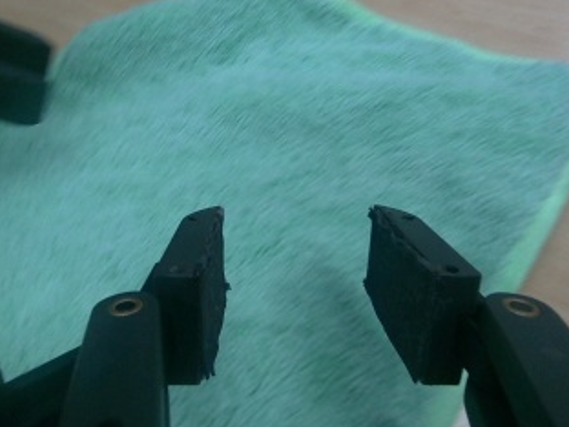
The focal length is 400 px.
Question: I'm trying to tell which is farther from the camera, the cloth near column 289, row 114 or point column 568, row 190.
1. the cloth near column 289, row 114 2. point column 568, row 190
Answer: 1

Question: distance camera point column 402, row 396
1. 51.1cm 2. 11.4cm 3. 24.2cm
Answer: 2

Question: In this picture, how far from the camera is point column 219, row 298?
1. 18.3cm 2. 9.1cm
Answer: 2

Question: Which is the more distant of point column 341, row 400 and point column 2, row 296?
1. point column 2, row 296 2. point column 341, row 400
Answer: 1

